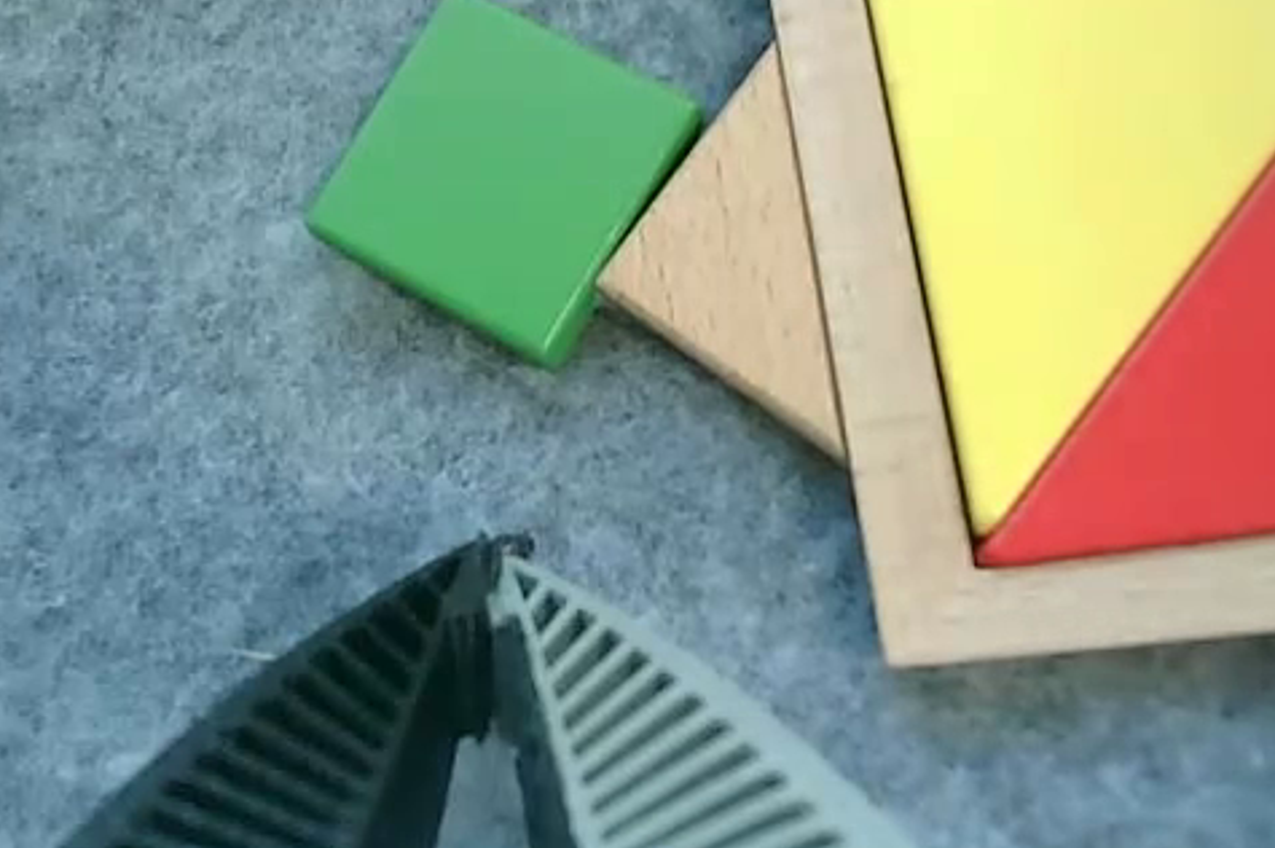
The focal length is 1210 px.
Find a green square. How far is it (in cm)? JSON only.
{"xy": [508, 154], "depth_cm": 14.5}
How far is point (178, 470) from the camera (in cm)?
16.1
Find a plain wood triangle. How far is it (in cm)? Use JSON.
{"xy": [718, 261], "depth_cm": 13.8}
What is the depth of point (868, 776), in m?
0.134
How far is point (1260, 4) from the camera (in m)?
0.125
